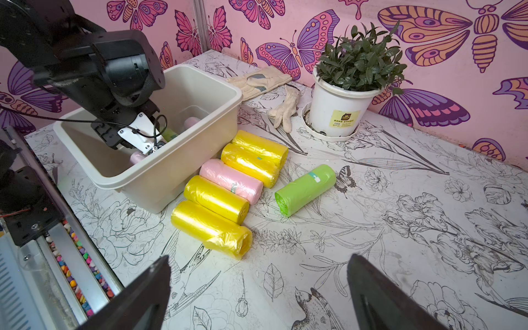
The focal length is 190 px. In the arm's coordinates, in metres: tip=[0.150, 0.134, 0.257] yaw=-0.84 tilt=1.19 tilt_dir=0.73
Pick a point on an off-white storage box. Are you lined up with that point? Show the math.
Off-white storage box: at (212, 78)
Going straight down, the gripper lands at: (259, 314)
Error right in the image ~ -0.109 m
Error up in the image ~ 0.385 m
Image right, in the arm's axes = (cos(yaw), sin(yaw)) = (cos(-0.84), sin(-0.84)) = (0.667, -0.745)
Image up, in the arm's axes = (-sin(yaw), cos(yaw)) = (0.745, 0.667)
Move = error right * image right + error up * image up = -0.109 * (0.667, -0.745) + 0.385 * (0.745, 0.667) = (0.214, 0.338) m
New position = tip + move = (0.150, 0.134) + (0.214, 0.338) = (0.364, 0.472) m
Distance to move = sqrt(0.214**2 + 0.338**2) = 0.400 m
Lined up (within 0.02 m)? 0.400 >= 0.02, so no
